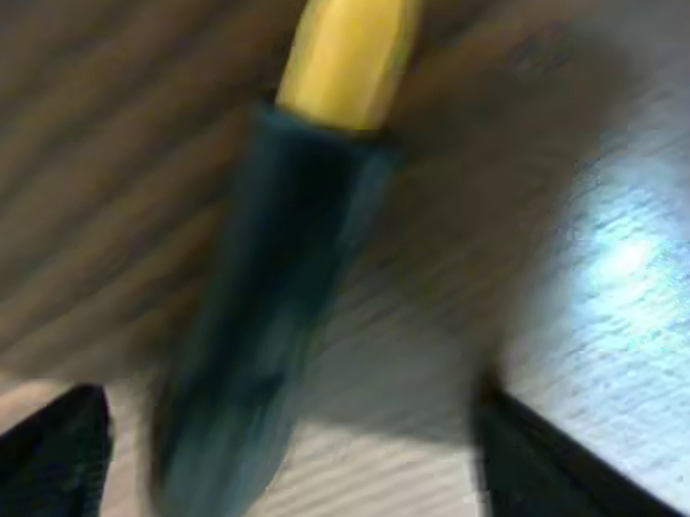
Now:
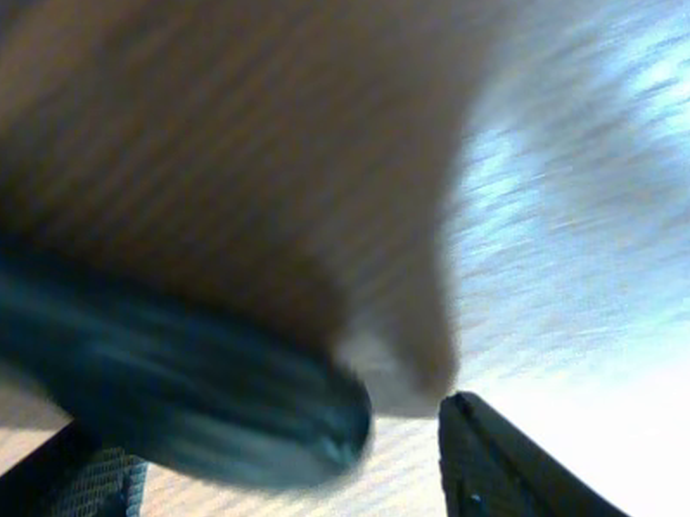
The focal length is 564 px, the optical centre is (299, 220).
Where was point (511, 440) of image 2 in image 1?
on the gripper
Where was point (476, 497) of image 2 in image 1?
on the gripper
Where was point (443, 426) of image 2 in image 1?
on the gripper
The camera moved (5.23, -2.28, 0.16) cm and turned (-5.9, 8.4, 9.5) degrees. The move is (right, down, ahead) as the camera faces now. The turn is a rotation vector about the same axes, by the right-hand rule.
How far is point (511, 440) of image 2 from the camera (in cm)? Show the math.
Same point in image 1: it moves with the camera, so can't triangulate
Depth ~ 7.3 cm
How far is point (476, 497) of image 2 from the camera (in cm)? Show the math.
Same point in image 1: it moves with the camera, so can't triangulate
Depth ~ 7.8 cm
